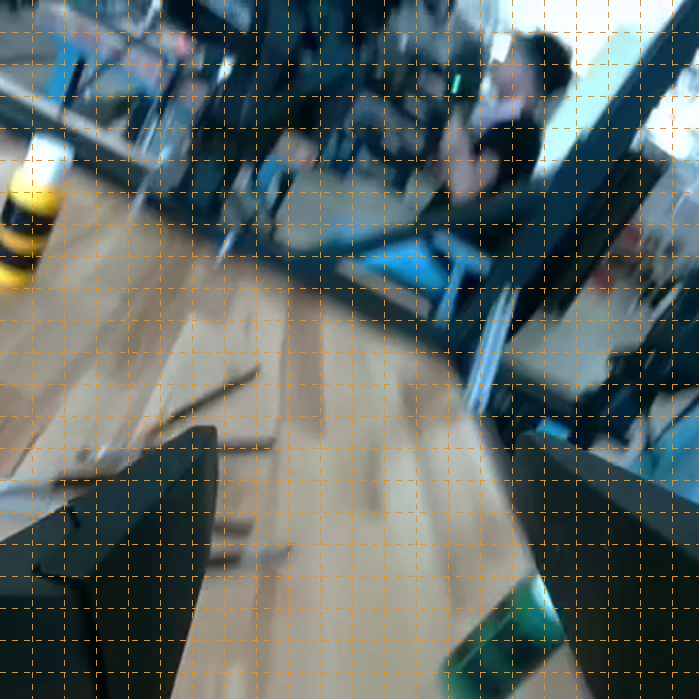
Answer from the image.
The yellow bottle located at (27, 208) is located 37 centimetres from the end effector's fingertips.
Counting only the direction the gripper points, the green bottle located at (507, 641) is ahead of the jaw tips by 15 centimetres.
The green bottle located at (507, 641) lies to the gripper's right.
